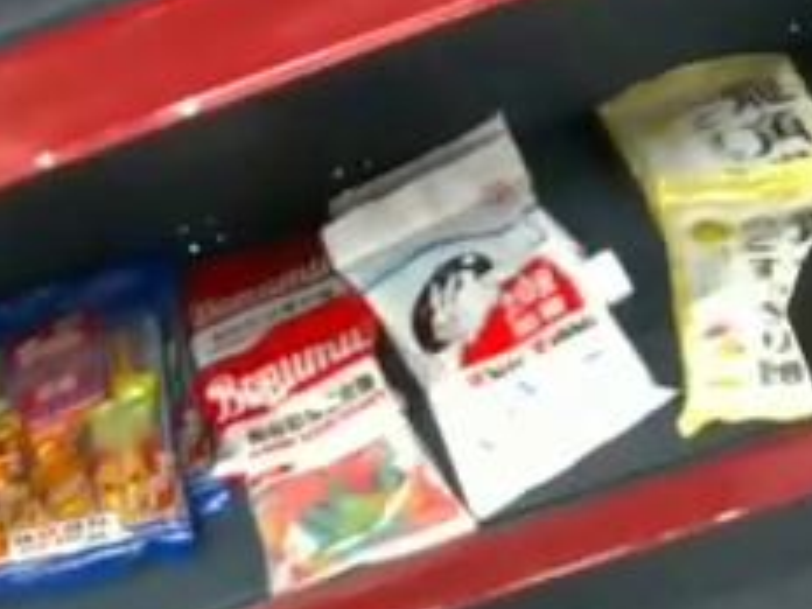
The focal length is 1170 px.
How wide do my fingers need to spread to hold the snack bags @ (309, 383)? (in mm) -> Approximately 115 millimeters
